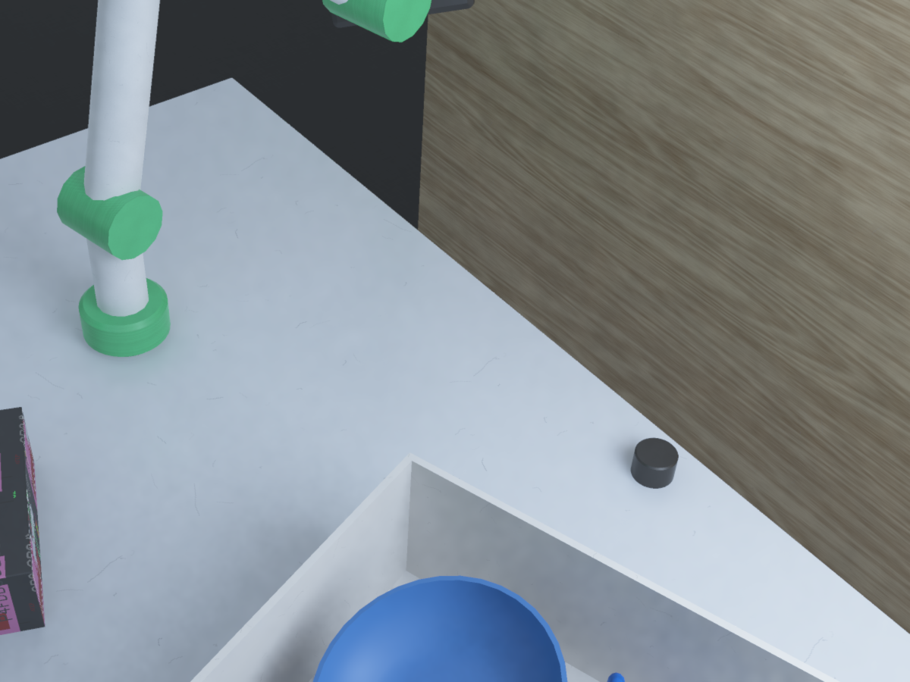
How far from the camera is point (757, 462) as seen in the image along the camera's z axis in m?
1.448

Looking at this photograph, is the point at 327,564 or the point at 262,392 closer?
the point at 327,564

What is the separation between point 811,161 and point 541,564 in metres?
0.533

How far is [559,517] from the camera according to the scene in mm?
1016

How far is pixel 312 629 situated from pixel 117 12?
1.473ft

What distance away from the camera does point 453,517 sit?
2.947 feet

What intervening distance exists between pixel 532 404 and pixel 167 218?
0.399 metres

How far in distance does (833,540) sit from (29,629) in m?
0.837

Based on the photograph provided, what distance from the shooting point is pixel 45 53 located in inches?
108.69

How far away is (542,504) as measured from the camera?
1.025 metres

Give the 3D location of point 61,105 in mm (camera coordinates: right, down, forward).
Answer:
(-764, -457, 2625)

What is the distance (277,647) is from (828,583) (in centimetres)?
41.2

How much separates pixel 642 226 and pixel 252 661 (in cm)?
77.7

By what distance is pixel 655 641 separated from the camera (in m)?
0.850

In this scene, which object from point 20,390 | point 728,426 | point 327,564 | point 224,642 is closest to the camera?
point 327,564

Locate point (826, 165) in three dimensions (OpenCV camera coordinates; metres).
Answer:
(0.332, -0.157, 1.206)

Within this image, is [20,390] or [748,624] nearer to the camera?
[748,624]

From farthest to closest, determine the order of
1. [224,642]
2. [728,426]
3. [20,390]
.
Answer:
[728,426] > [20,390] > [224,642]

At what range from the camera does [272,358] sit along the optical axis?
112.5cm

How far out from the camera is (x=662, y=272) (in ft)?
4.742

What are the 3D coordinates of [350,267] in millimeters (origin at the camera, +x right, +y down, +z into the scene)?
(-94, -66, 1217)

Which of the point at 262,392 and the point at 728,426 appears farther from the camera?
the point at 728,426

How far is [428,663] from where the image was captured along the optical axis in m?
0.810
